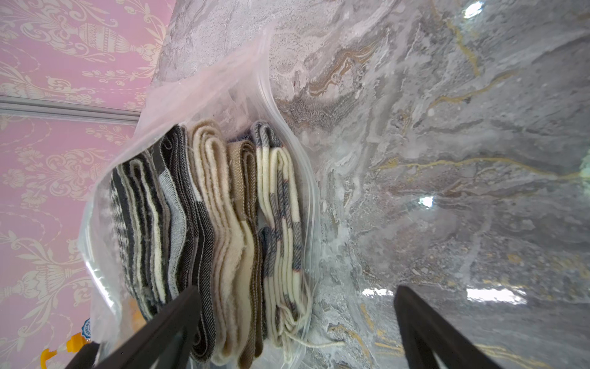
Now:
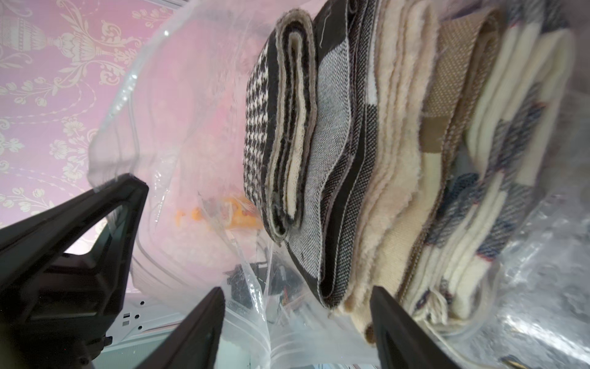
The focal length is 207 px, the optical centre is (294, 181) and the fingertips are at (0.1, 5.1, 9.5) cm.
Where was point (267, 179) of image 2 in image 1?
[134, 278]
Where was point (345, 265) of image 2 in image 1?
[210, 320]
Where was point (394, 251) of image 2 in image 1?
[242, 293]
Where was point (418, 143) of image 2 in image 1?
[235, 216]
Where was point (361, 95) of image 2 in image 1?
[190, 197]
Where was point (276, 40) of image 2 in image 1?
[117, 170]
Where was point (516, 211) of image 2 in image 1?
[297, 237]
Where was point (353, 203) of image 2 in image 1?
[204, 272]
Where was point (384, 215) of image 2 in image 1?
[228, 270]
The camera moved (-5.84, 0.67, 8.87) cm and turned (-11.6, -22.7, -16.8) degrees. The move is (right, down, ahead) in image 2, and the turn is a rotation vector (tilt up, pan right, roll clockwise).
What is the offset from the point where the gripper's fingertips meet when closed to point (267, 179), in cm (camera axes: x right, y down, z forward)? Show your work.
Match in image 1: (134, 278)
Lens distortion: small
Without the rotation = (134, 278) rotated by (11.6, 22.7, 16.8) degrees = (232, 190)
Parallax in x = 232 − 267 = -35 px
Pixels from centre = 232 − 294 = -62 px
Depth = (focal length × move right − pixels from centre × move ahead) / parallax = (207 × (-5.84) − (-62) × 8.87) / (-35) = (-1208.88 − (-549.94)) / (-35) = -658.94 / (-35) = 18.8 cm
Right of the camera = (x − centre x) × depth / focal length = (267 − 294) × 18.8 / 207 = -2.5 cm
Down from the camera = (y − centre y) × depth / focal length = (179 − 181) × 18.8 / 207 = -0.2 cm
From the fingertips = (right, down, depth) − fingertips = (-2.5, -0.2, 18.8) − (0.1, 5.1, 9.5) = (-2.6, -5.3, 9.3) cm
Between the fingers? no
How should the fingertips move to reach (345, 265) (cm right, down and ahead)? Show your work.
Match in image 1: (210, 320)
Lens distortion: small
Without the rotation = (210, 320) rotated by (11.6, 22.7, 16.8) degrees = (275, 243)
Parallax in x = 275 − 345 = -70 px
Pixels from centre = 275 − 294 = -19 px
Depth = (focal length × move right − pixels from centre × move ahead) / parallax = (207 × (-5.84) − (-19) × 8.87) / (-70) = (-1208.88 − (-168.53)) / (-70) = -1040.35 / (-70) = 14.9 cm
Right of the camera ≈ 3.6 cm
Down from the camera ≈ 5.6 cm
From the fingertips = (right, down, depth) − fingertips = (3.6, 5.6, 14.9) − (0.1, 5.1, 9.5) = (3.5, 0.5, 5.4) cm
Between the fingers? no
